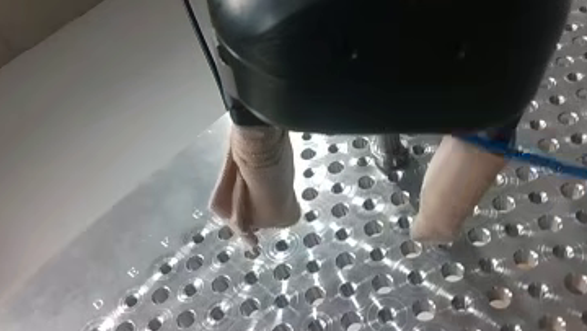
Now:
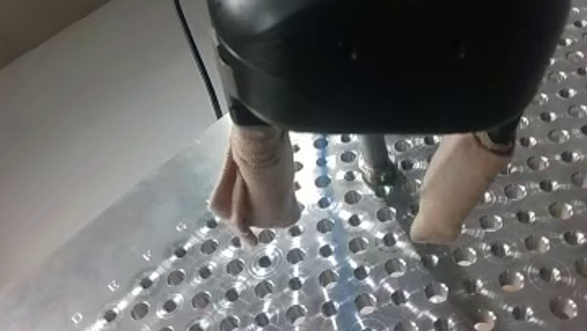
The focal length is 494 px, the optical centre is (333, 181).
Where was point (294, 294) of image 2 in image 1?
[312, 276]
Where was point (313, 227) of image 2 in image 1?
[328, 212]
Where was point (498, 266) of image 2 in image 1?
[512, 245]
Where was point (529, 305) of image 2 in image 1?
[544, 282]
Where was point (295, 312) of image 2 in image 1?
[314, 293]
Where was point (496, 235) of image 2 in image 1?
[509, 216]
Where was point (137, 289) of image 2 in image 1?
[157, 274]
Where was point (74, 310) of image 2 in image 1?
[95, 296]
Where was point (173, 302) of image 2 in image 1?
[193, 286]
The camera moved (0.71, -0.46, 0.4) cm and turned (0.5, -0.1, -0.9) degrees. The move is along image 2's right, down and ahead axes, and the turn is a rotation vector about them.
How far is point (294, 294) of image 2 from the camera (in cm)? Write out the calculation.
In image 1: (312, 276)
Lens distortion: small
With the camera's turn undone = (312, 276) rotated by (-0.5, 0.1, 0.9) degrees = (311, 280)
Disparity in x = 311 - 294 = 17 px
Pixels from centre = 311 - 333 = -22 px
Depth = (focal length × move right - pixels from centre × move ahead) / disparity = (494 × 0.71 - (-22) × 0.4) / 17 = (350.74 - (-8.8)) / 17 = 359.54 / 17 = 21.1 cm
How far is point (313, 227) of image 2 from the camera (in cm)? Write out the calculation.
In image 1: (328, 212)
Lens distortion: small
With the camera's turn undone = (328, 212) rotated by (-0.5, 0.1, 0.9) degrees = (328, 216)
Disparity in x = 328 - 313 = 15 px
Pixels from centre = 328 - 333 = -5 px
Depth = (focal length × move right - pixels from centre × move ahead) / disparity = (494 × 0.71 - (-5) × 0.4) / 15 = (350.74 - (-2)) / 15 = 352.74 / 15 = 23.5 cm
